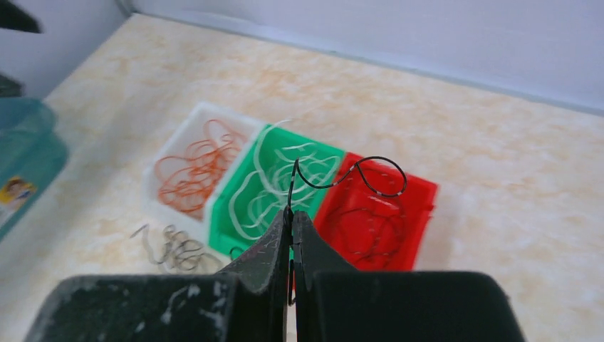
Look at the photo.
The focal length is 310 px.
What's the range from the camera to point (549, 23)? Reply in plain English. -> Point (549, 23) appears at a camera distance of 438 millimetres.
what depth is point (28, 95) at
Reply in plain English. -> Along the camera's viewing axis, point (28, 95) is 628 millimetres out.
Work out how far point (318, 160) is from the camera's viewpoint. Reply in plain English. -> The distance from the camera to point (318, 160) comes out to 417 millimetres.
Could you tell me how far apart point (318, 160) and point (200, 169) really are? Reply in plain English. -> Straight-line distance, point (318, 160) to point (200, 169): 200 millimetres.
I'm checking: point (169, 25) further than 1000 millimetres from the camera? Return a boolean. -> false
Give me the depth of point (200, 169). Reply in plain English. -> Point (200, 169) lies at roughly 492 millimetres from the camera.
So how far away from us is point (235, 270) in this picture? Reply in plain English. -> Point (235, 270) appears at a camera distance of 76 millimetres.
